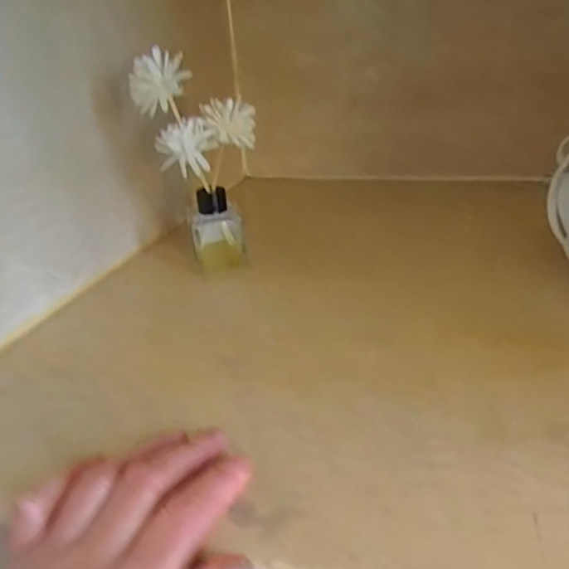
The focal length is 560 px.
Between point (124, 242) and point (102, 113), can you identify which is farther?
point (124, 242)

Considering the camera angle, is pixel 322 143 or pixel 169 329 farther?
pixel 322 143

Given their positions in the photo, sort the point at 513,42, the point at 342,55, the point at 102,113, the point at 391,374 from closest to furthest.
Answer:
1. the point at 391,374
2. the point at 102,113
3. the point at 513,42
4. the point at 342,55

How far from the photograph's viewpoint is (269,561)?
0.199 m

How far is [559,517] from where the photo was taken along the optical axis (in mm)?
207

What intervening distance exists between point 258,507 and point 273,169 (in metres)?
0.506

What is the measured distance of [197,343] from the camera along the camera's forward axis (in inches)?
13.65

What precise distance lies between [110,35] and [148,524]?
0.378 metres

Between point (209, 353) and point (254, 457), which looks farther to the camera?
point (209, 353)

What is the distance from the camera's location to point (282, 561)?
19.9cm

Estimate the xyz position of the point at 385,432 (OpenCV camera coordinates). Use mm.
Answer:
(47, 69, 260)

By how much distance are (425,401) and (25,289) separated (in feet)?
0.831

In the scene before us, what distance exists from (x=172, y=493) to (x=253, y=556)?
0.038 m

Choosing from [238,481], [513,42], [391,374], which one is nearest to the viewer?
[238,481]

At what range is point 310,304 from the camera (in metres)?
0.379

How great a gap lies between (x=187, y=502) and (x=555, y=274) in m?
0.299

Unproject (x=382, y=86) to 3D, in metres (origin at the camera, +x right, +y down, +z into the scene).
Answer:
(0.109, -0.219, 0.614)

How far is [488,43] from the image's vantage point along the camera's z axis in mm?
563

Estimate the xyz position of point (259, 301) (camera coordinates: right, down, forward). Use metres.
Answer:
(-0.018, 0.012, 0.387)

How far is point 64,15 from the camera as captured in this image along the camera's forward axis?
38.0 cm

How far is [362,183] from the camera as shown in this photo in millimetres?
658

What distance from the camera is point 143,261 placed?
45.3cm

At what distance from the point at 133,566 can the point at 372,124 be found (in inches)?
21.41
